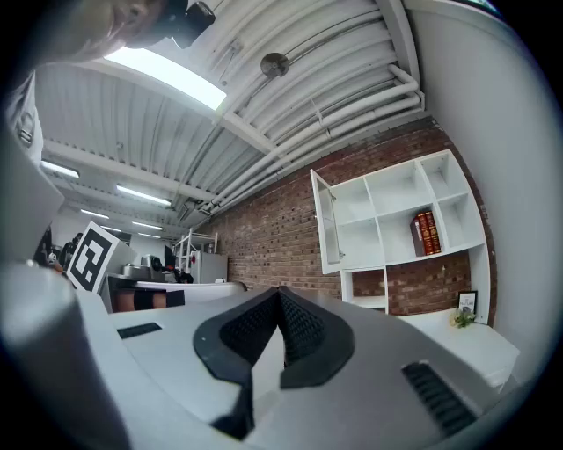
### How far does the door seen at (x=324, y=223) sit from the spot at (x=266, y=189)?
The direct distance between the spot at (x=266, y=189) and the door seen at (x=324, y=223) works out to 1.54m.

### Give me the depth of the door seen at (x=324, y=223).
From the lens, the door seen at (x=324, y=223) is about 0.78m away.

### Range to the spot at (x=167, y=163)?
Along the camera's viewing axis, the spot at (x=167, y=163) is 1.80m out.

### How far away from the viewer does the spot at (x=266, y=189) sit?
The distance from the camera to the spot at (x=266, y=189) is 2.12m.

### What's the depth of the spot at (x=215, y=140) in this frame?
From where the picture was taken, the spot at (x=215, y=140) is about 1.57m away.

